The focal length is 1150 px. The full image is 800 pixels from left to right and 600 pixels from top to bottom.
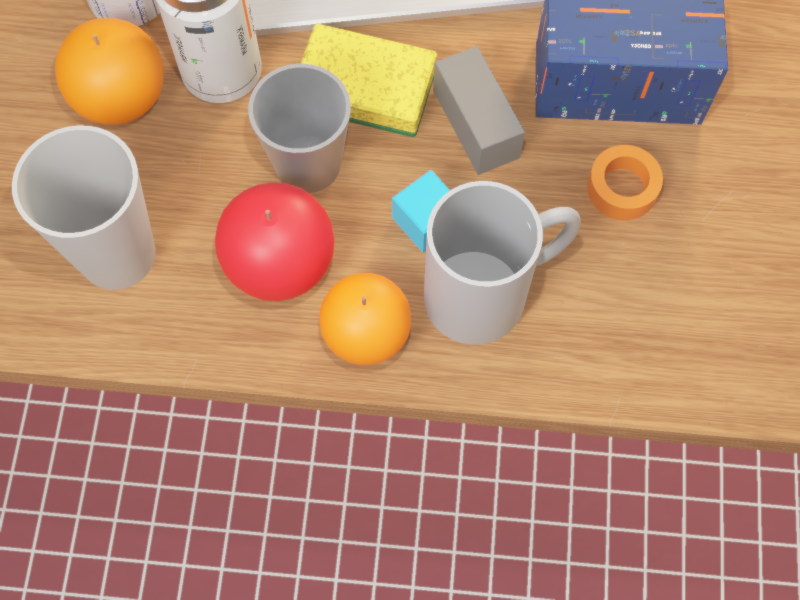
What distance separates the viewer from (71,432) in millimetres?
1617

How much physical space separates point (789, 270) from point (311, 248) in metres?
0.34

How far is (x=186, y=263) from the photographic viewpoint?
802 millimetres

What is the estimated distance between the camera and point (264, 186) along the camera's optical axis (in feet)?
2.47

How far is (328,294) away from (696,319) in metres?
0.25

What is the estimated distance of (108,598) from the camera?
5.035 ft

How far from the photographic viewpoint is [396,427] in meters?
1.62

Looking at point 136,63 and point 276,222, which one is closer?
point 276,222

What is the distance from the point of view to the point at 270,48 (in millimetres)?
866

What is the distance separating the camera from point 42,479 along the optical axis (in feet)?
5.22

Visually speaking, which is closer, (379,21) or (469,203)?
(469,203)

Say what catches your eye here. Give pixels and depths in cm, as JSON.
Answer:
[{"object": "block", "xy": [418, 206], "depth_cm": 78.0}]

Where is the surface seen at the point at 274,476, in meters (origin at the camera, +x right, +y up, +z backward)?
(-0.174, -0.245, -1.594)

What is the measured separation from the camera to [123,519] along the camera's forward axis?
1.57 m

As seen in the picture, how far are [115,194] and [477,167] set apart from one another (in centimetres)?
25.3

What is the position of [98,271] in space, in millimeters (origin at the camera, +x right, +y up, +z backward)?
(-198, 19, -753)

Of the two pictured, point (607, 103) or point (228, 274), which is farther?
point (607, 103)

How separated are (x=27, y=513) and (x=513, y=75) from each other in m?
1.04
